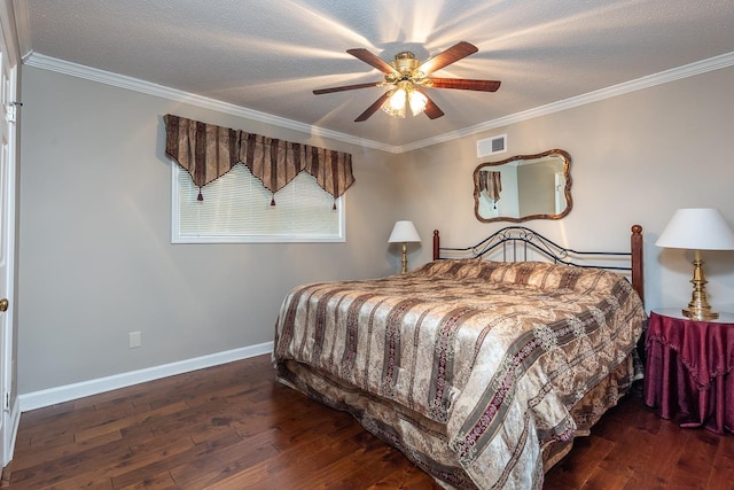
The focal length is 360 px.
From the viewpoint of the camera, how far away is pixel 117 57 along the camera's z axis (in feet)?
8.48

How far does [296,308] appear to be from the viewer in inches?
109

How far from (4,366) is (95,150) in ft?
5.42

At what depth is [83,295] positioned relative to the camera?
2.72 m

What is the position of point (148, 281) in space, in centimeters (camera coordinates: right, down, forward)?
(-182, 31, 303)

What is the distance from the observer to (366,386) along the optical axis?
2072 millimetres

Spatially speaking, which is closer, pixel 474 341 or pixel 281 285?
pixel 474 341

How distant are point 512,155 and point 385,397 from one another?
294 cm

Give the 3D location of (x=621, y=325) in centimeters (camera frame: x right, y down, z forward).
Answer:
(173, 55, 247)

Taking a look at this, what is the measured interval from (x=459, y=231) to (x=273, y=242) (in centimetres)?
213

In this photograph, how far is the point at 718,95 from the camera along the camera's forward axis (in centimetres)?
264

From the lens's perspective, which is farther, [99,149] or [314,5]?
[99,149]

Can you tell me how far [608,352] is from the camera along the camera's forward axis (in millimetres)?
2195

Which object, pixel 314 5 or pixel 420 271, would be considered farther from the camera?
pixel 420 271

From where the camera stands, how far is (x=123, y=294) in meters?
2.90

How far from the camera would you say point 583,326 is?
204 centimetres

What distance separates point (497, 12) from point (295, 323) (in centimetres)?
239

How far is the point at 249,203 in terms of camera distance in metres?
3.63

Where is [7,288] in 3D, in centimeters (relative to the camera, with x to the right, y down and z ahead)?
(-198, 24, 200)

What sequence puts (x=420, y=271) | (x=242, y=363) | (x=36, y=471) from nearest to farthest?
(x=36, y=471) → (x=242, y=363) → (x=420, y=271)

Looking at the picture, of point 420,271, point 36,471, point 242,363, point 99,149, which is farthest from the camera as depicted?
point 420,271

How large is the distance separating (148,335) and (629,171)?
167 inches

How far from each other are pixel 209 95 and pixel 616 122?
3.56 metres
